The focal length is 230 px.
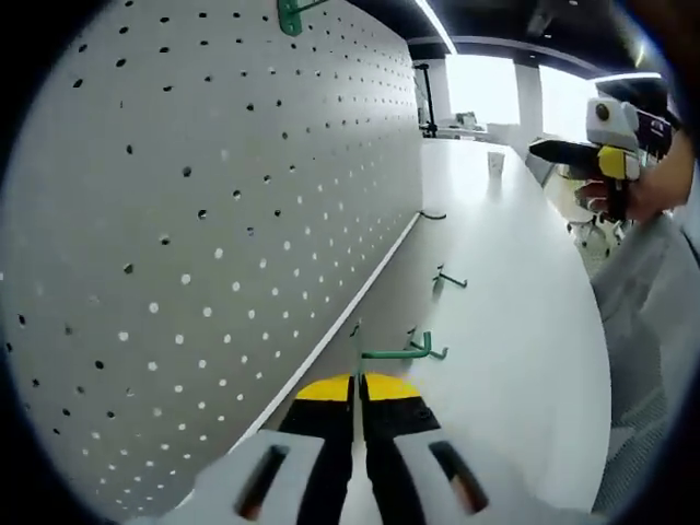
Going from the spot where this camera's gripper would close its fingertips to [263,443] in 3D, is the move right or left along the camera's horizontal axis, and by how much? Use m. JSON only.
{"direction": "left", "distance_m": 0.024}

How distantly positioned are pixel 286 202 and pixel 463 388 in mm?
220

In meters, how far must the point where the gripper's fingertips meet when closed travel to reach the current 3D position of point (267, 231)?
0.097

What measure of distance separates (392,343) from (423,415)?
0.173m

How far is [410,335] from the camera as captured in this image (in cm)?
23.7

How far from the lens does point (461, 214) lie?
1.472ft

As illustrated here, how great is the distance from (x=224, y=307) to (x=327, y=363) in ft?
0.431

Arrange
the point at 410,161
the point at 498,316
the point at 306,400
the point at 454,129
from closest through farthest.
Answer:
the point at 306,400 < the point at 498,316 < the point at 410,161 < the point at 454,129

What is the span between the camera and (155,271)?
0.284 ft

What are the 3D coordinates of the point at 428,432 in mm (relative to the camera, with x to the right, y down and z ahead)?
(23, 50, 54)

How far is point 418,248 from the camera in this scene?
14.47 inches

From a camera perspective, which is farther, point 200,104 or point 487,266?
point 487,266

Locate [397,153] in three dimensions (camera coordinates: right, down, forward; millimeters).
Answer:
(66, -170, 313)

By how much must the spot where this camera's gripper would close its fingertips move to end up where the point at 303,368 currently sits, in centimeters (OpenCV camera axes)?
(-4.8, 5.3, 9.2)

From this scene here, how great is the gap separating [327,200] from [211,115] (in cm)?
12.6

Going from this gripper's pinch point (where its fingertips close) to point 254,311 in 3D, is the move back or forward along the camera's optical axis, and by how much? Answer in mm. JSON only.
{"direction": "forward", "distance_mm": 29}

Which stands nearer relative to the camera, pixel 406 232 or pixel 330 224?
pixel 330 224

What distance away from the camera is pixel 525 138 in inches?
131.85

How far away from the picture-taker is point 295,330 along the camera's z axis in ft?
0.651

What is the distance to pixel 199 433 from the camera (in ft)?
0.366

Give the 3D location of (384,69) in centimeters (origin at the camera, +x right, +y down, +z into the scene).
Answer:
(4.2, -26.8, 22.6)

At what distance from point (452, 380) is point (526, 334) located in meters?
0.109

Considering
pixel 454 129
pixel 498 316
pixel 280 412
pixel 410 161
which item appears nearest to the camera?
pixel 280 412

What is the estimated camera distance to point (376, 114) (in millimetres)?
238

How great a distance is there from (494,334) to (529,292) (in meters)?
0.098

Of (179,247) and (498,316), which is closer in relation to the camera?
(179,247)

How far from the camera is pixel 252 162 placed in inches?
4.90
